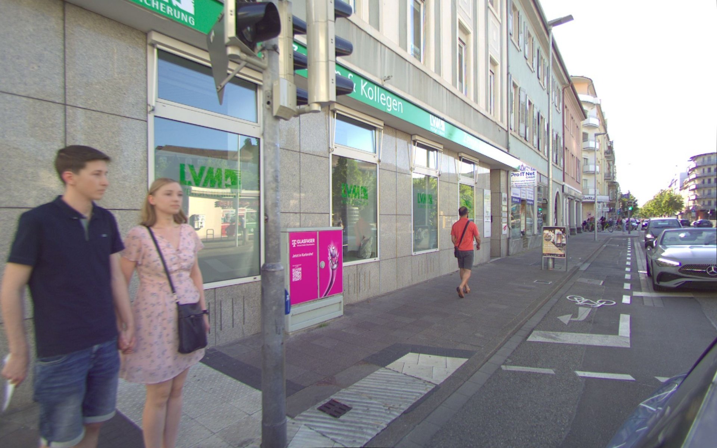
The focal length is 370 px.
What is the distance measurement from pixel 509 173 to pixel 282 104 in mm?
13885

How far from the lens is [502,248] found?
45.8 ft

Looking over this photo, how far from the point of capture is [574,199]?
3211 centimetres

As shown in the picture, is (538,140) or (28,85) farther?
(538,140)

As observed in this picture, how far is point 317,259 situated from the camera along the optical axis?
519 centimetres

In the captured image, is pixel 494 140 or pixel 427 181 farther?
pixel 494 140

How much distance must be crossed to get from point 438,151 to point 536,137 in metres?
12.0

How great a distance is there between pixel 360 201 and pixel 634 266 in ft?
35.8

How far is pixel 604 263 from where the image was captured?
12760 mm

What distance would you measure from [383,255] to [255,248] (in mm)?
3054

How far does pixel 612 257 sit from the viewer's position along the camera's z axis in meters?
14.4

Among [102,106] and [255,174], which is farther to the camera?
[255,174]

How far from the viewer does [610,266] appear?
11816 mm

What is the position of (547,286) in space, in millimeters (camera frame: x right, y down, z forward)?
(4187, 1394, 8009)

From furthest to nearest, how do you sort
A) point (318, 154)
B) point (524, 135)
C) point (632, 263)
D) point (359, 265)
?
point (524, 135) → point (632, 263) → point (359, 265) → point (318, 154)

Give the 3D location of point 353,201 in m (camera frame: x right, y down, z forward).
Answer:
(-0.01, -0.34, 7.41)

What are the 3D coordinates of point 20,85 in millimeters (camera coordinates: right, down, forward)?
(-2642, -1023, 2941)

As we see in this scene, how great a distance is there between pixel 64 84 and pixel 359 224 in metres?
5.18

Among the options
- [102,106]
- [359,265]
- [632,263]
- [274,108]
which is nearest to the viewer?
[274,108]

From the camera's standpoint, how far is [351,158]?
24.2 feet

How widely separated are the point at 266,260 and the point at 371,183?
3081 millimetres

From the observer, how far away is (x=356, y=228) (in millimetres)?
7532

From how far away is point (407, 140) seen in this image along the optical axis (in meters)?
8.08
